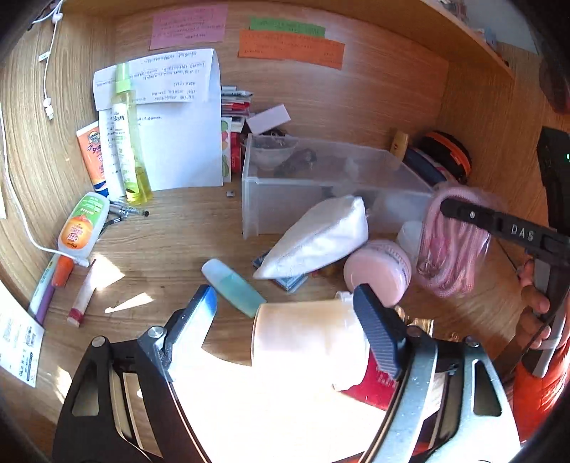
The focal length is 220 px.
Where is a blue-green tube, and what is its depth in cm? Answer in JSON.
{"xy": [235, 287], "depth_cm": 18.5}
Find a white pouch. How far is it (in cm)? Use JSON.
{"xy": [321, 239], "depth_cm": 16.0}
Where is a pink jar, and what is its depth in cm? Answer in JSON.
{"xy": [378, 271], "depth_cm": 16.4}
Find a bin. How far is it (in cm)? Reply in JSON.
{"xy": [249, 199], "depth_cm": 21.8}
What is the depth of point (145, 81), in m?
0.188
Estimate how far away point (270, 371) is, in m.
0.100
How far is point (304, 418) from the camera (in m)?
0.112
